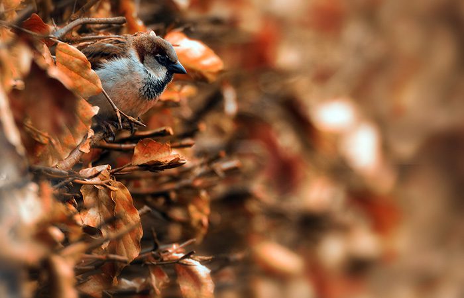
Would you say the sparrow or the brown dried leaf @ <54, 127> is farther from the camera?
The more distant is the sparrow.

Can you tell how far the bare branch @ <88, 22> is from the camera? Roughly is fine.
64 centimetres.

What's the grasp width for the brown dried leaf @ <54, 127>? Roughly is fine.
I'd estimate 5 centimetres.

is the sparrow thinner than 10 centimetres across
Yes.

